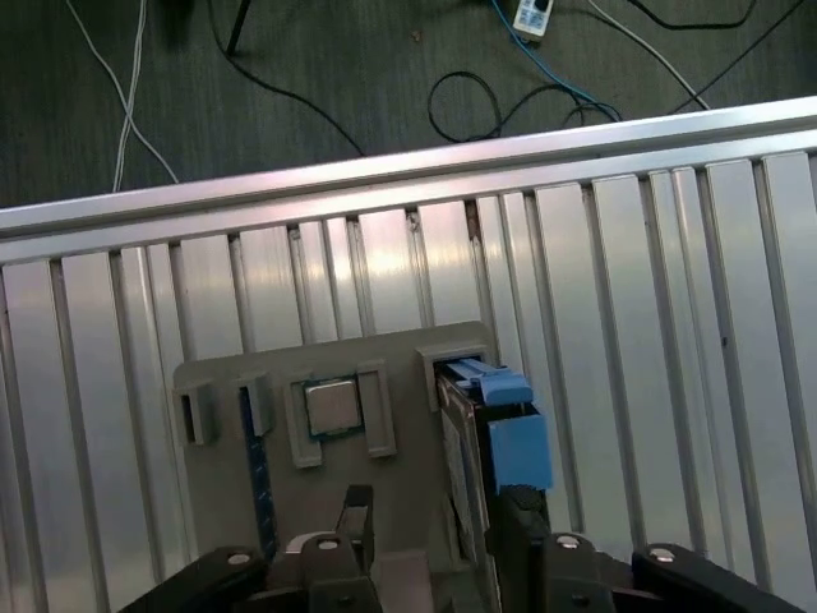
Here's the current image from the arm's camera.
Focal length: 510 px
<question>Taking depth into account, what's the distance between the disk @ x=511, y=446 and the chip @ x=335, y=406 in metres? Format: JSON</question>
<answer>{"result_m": 0.163}</answer>
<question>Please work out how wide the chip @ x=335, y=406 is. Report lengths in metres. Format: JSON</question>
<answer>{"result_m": 0.032}</answer>
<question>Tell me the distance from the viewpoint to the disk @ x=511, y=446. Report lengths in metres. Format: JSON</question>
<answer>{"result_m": 0.178}</answer>
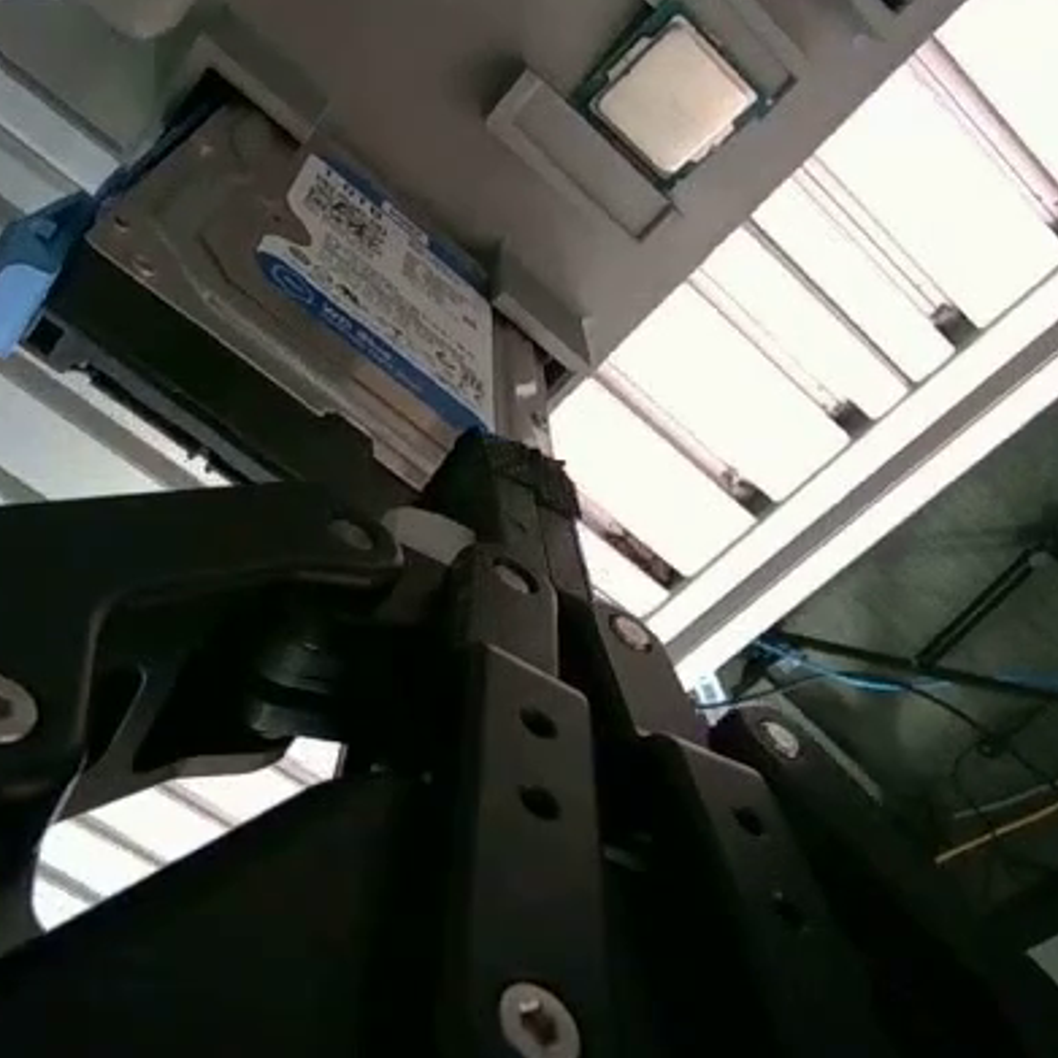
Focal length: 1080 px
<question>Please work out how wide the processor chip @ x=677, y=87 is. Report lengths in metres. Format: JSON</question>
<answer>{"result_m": 0.035}</answer>
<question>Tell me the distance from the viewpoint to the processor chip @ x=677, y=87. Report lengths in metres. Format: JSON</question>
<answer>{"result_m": 0.273}</answer>
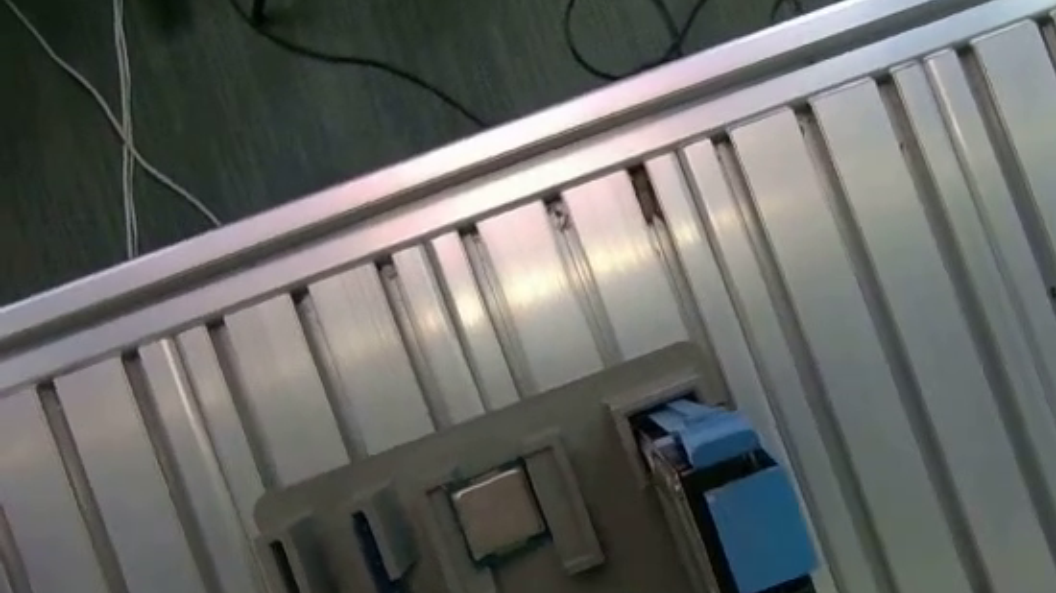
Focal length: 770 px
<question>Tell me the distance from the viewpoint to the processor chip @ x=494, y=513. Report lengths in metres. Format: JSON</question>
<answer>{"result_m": 0.318}</answer>
